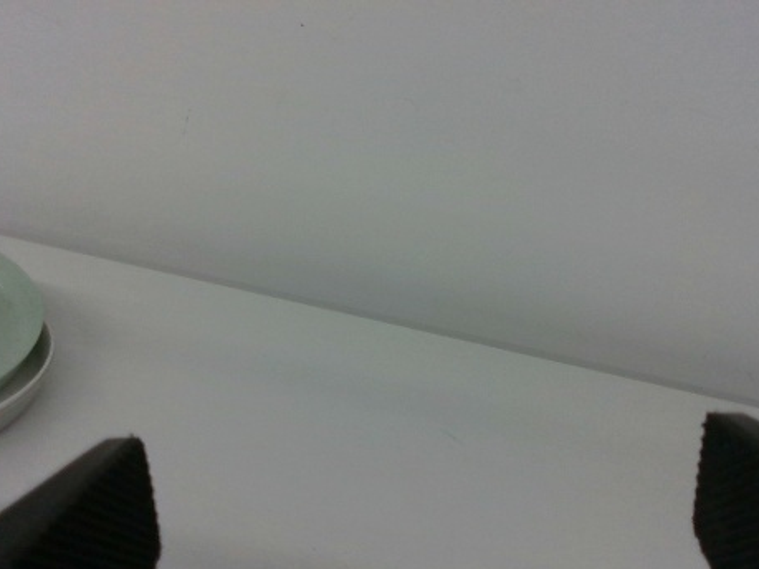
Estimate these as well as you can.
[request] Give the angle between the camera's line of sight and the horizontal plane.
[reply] 24°
